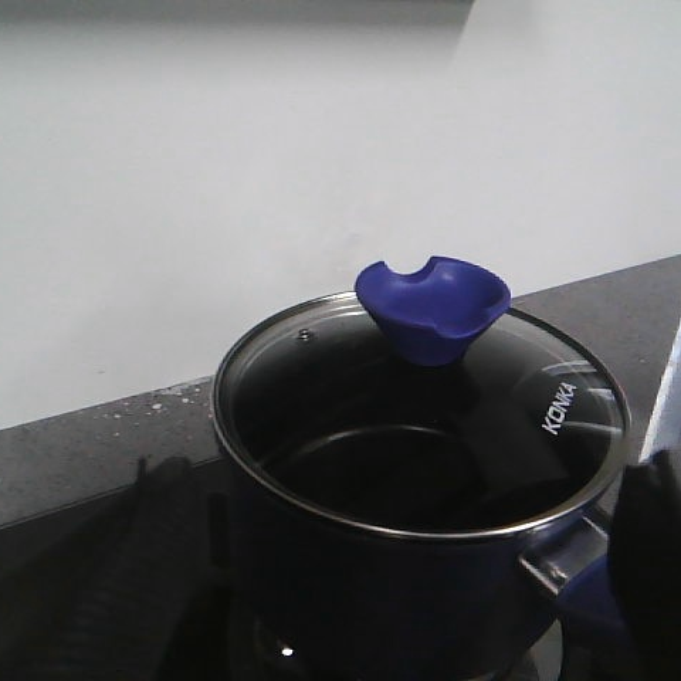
- Gripper-frame vertical error to the pot located at (412, 569), in millimeters? Answer in JSON. Count down as positive.
- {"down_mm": 90}
- How far does the camera sit from the blue knob located at (434, 305), in millimeters? Answer in JSON.
- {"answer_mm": 278}
- Quick one: lateral offset from the jaws to the blue knob located at (434, 305), in millimeters? Answer in JSON. Count left as positive.
- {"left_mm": -12}
